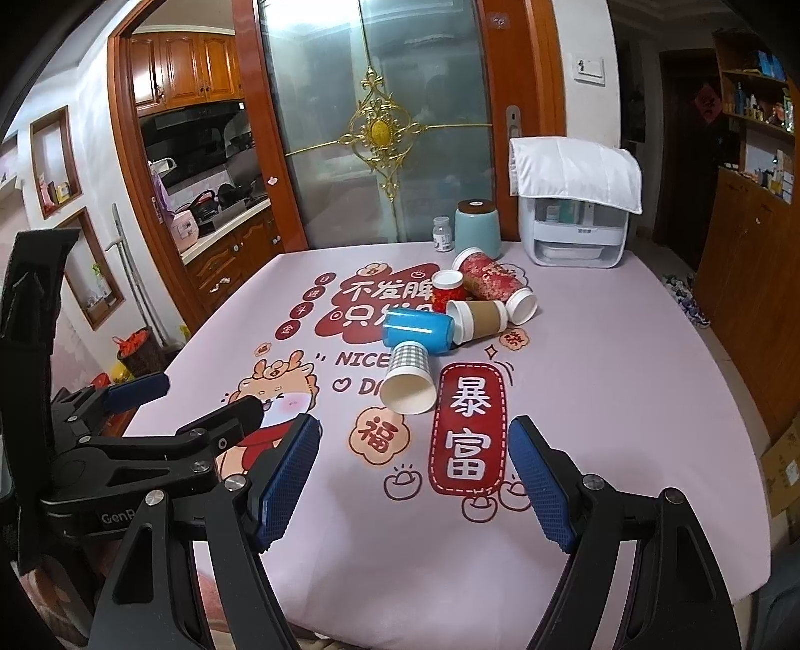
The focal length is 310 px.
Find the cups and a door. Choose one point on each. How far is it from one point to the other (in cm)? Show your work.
Cups: at (445, 325), depth ≈ 46.0 cm
Door: at (380, 125), depth ≈ 67.3 cm
Offset in the image plane ≈ 57.6 cm
Depth offset = 67.3 - 46.0 = 21.3 cm
Distance = sqrt(offset in the image plane^2 + depth offset^2) = sqrt(57.6^2 + 21.3^2) = 61.4 cm
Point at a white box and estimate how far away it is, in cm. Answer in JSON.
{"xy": [575, 235], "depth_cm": 58.8}
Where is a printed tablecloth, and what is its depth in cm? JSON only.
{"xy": [625, 400], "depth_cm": 36.7}
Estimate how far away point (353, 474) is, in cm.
34.9
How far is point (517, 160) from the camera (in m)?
0.518
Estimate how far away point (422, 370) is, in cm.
38.6
